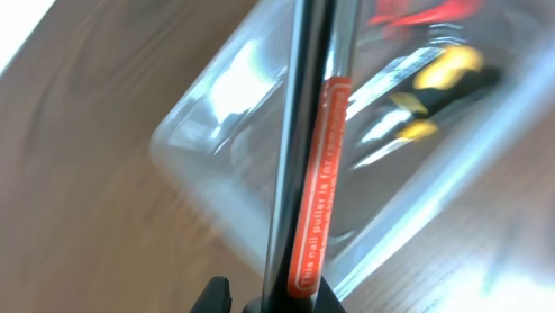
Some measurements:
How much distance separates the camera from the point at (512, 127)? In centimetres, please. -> 31.6 cm
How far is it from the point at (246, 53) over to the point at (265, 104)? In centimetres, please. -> 5.8 cm
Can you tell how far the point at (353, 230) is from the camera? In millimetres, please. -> 336 mm
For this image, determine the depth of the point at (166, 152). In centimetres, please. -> 38.5 cm
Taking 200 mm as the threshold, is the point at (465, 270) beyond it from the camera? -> yes
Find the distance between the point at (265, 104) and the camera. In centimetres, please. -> 36.6 cm
